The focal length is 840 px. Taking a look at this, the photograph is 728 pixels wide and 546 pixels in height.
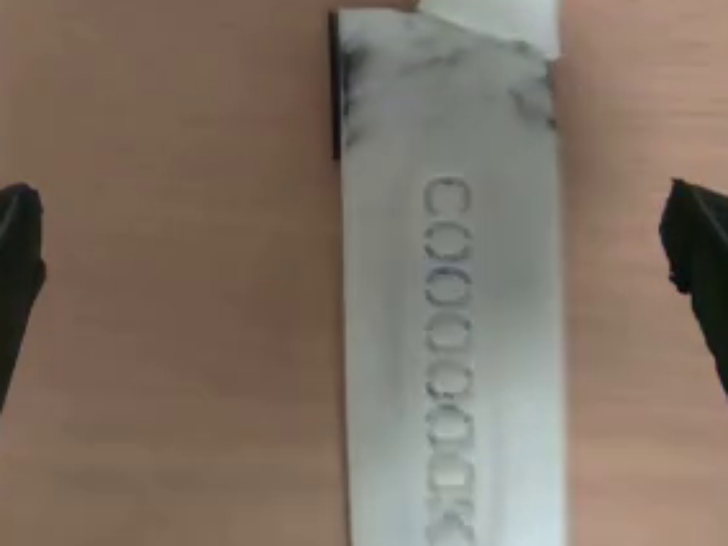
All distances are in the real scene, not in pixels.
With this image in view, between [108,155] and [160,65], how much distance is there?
24 millimetres

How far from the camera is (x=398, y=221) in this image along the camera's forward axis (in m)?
0.179

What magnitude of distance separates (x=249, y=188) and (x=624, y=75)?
9.0cm

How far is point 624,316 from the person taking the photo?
7.51 inches

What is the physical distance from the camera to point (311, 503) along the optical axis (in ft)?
0.596

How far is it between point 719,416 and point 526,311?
0.050 m

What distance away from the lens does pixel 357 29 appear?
0.178 metres

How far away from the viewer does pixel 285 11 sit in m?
0.193

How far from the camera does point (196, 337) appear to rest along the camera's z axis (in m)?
0.184

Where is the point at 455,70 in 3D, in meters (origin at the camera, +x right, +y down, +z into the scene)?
(0.019, -0.043, 0.179)

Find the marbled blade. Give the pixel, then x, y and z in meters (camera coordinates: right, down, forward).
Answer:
(449, 357), at (0.017, 0.017, 0.175)

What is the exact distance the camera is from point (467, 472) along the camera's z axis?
6.82 inches

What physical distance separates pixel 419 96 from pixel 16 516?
12.5cm

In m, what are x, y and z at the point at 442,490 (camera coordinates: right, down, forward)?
(0.015, 0.044, 0.173)

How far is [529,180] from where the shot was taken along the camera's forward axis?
0.601ft
